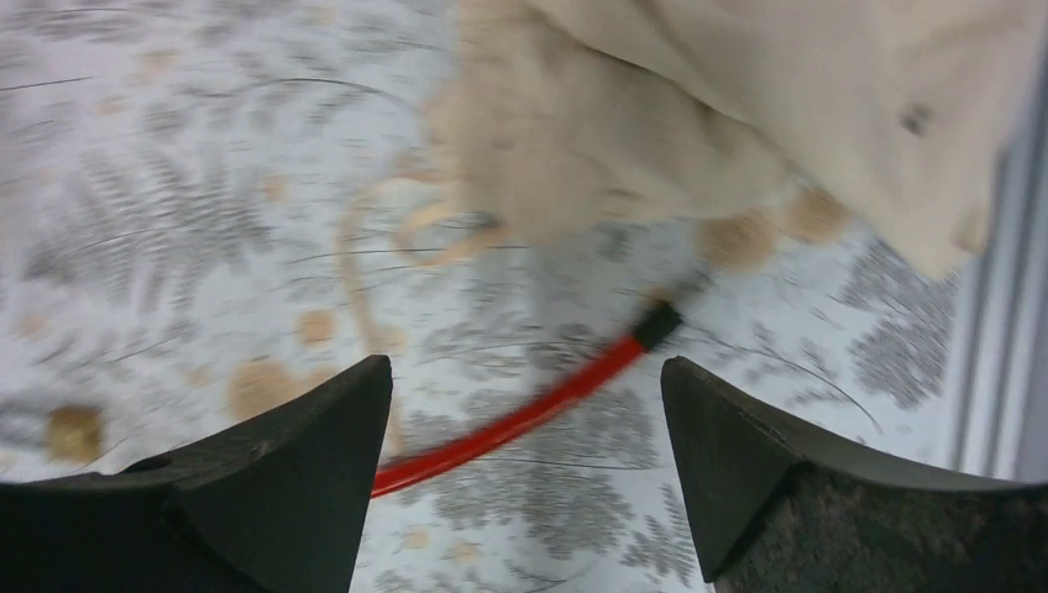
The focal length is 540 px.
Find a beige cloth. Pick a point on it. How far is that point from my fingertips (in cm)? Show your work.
Where the fingertips would meet: pixel (526, 368), depth ≈ 14.9 cm
Beige cloth: pixel (638, 110), depth ≈ 21.2 cm
Ahead = object depth − fingertip depth = 21.2 − 14.9 = 6.3 cm
Right of the fingertips ≈ 4.4 cm
Down from the fingertips ≈ -9.5 cm
Distance = √(ahead² + right² + down²) = √(6.3² + 4.4² + (-9.5)²) = 12.2 cm
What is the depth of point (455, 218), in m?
0.285
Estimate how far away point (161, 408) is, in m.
0.319
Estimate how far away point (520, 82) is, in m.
0.227
